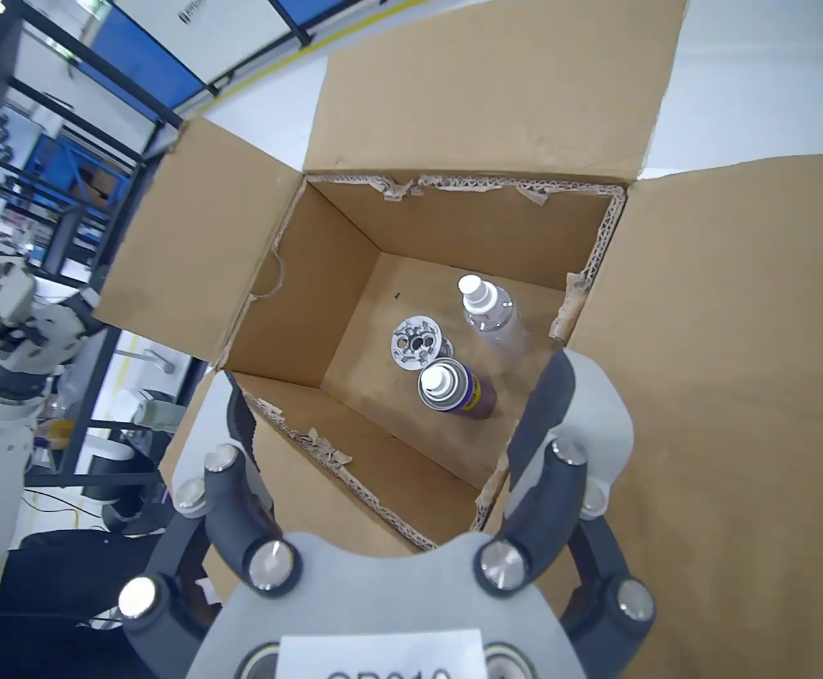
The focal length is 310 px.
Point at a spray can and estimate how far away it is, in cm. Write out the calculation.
Position in the image: (449, 388)
Edge pixels: (452, 413), (463, 364)
Size in the image = sqrt((463 - 452)^2 + (413 - 364)^2) = 50 px
Physical size ≈ 4.0 cm
Distance from the camera = focal length * physical size / size in the image = 310 * 4.0 / 50 = 24.8 cm
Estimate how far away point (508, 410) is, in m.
0.308
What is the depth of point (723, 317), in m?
0.116
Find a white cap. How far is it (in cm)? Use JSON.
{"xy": [470, 287], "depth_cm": 21.1}
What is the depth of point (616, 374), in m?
0.137
